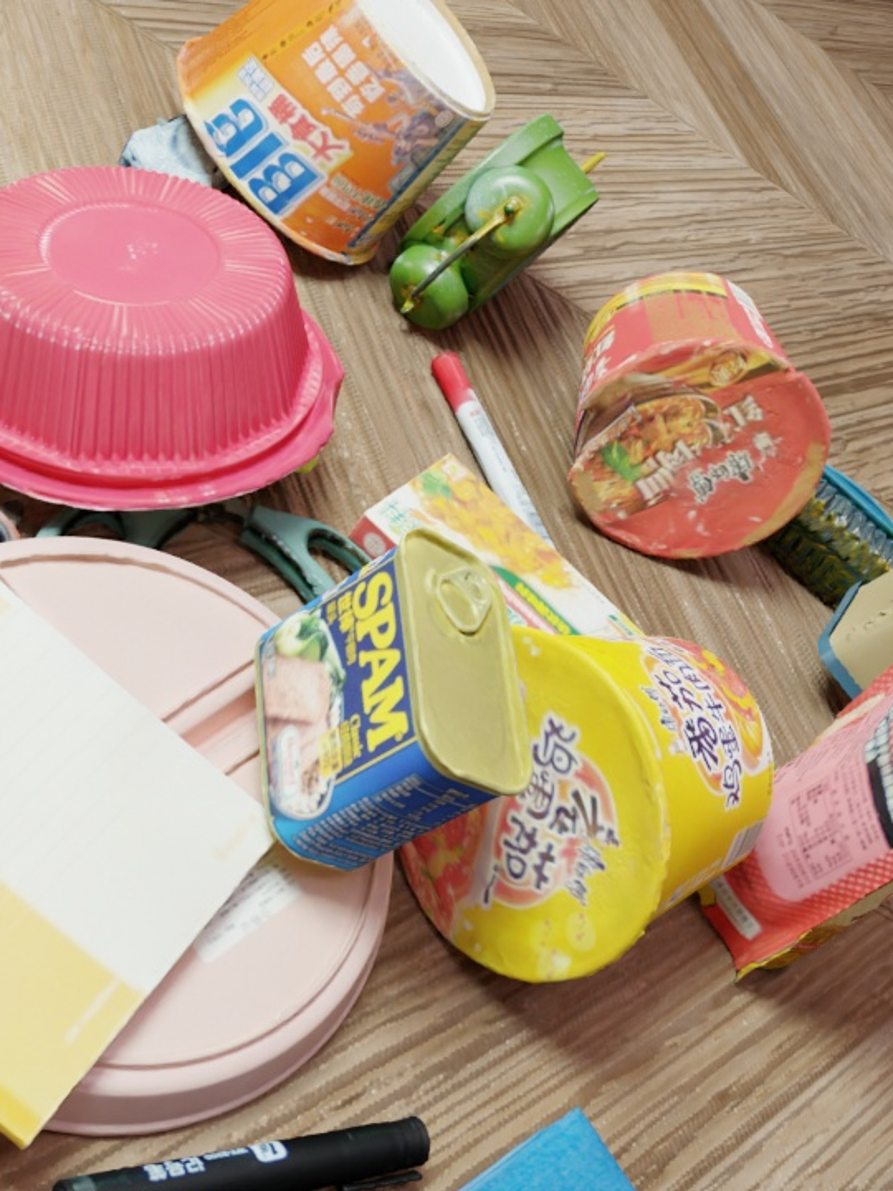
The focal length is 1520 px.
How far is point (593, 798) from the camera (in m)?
0.564
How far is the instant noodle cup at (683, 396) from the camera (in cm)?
83.1
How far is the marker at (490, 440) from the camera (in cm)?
80.0
